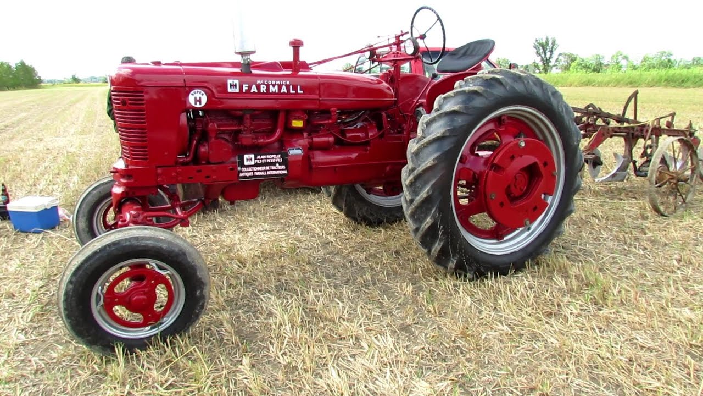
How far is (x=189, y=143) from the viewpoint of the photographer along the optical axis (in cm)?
272

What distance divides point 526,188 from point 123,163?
2.51 m

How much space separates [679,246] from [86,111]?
19560 mm

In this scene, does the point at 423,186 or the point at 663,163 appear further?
the point at 663,163

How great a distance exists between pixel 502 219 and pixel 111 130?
11049mm

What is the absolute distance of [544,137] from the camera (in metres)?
3.12

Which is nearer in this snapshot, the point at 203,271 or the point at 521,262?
the point at 203,271

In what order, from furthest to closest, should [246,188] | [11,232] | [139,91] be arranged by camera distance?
[11,232]
[246,188]
[139,91]

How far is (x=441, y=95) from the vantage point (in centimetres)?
281

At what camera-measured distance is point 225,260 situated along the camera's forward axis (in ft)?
11.0

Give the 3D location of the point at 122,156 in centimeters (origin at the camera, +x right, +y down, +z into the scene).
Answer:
(-134, -24, 273)

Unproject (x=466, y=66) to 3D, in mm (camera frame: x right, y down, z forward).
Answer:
(864, -988, 3527)

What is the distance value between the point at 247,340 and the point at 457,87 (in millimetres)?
1874

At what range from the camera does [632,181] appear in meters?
5.35

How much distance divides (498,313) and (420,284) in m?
0.55

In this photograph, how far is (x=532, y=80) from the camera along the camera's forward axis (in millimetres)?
2902

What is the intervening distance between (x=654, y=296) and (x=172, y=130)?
9.57 feet

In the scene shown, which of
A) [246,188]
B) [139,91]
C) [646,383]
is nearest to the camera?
[646,383]

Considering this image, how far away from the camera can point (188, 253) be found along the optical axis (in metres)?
2.25

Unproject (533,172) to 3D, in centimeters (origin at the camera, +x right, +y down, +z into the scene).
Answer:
(119, -17, 305)

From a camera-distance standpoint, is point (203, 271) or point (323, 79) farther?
point (323, 79)

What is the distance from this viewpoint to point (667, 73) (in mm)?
27094

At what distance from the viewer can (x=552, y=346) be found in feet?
7.43
